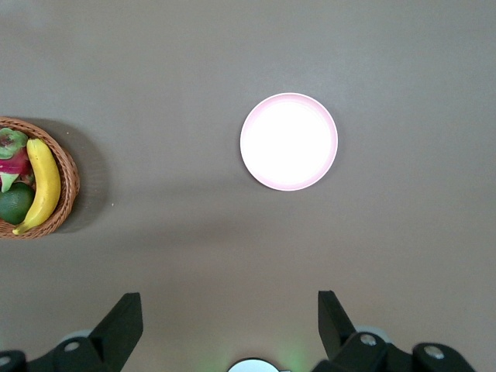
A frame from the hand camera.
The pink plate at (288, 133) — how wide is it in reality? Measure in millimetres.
196 mm

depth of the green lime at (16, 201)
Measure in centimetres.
60.1 cm

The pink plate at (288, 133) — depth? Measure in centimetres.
61.9 cm

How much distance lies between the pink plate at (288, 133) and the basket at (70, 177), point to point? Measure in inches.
17.5 in

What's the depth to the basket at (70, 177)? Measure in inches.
23.1 in

